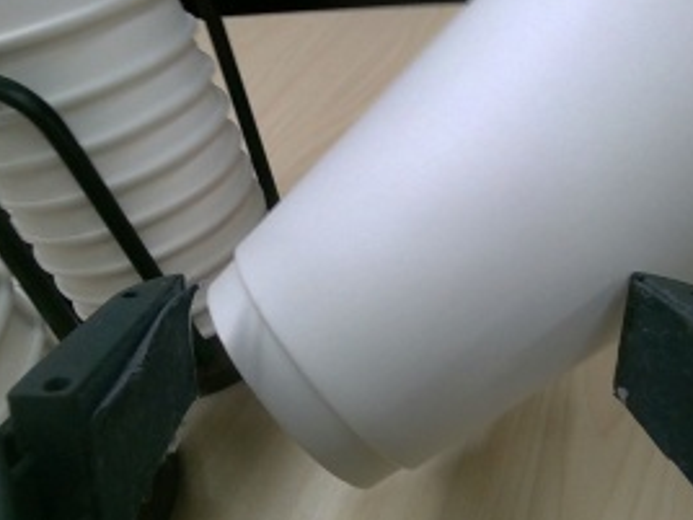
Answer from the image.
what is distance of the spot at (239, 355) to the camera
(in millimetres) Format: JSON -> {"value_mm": 98}
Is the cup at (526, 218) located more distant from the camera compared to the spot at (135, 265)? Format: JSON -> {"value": false}
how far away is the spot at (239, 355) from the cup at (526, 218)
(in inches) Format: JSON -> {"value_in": 2.2}
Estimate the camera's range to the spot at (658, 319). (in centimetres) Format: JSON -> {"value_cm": 8.1}
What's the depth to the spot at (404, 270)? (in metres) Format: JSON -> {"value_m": 0.102}
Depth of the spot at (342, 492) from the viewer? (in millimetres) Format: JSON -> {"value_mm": 175}
